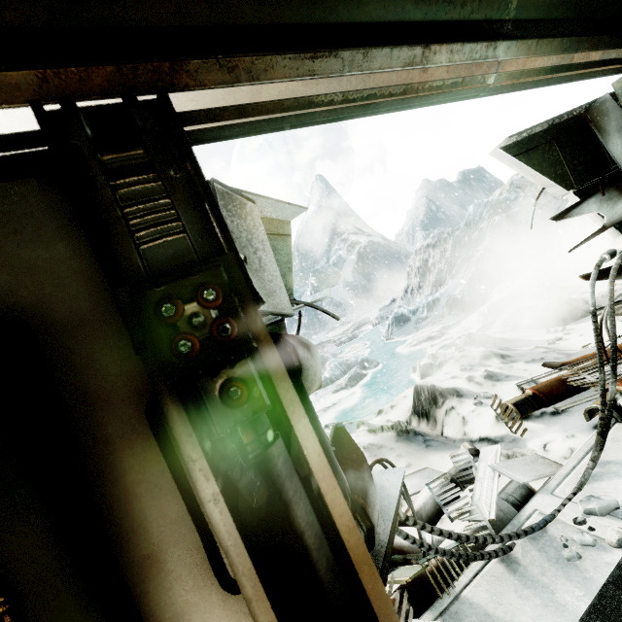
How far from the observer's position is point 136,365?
0.83 metres

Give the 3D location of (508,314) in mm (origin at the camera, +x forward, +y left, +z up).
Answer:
(7781, -4948, -85)

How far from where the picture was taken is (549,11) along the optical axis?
155cm

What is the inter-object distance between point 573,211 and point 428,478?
302 cm

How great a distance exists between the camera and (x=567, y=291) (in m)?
8.66

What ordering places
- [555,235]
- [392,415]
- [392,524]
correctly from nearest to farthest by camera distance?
[392,524] < [392,415] < [555,235]

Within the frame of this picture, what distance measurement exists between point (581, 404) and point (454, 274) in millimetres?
15673

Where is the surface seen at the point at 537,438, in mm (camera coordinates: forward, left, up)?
(3408, -2487, -1401)

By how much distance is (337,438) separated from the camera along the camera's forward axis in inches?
73.2

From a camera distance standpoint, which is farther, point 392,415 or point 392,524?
point 392,415

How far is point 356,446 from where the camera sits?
1818 millimetres

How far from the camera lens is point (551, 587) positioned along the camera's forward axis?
5.87ft

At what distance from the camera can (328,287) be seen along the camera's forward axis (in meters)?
52.3

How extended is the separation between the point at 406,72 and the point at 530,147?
2.28m

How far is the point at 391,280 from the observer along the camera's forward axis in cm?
4719

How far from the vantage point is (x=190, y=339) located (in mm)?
693

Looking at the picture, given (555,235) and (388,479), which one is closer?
(388,479)

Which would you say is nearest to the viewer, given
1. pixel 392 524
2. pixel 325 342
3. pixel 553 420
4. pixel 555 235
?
pixel 392 524

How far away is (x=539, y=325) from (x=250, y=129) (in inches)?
309

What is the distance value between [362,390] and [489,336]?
17.2 feet

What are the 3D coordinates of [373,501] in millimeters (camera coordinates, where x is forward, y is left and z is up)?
(1465, -295, -900)

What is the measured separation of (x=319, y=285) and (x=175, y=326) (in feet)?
173

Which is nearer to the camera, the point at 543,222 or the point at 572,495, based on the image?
the point at 572,495
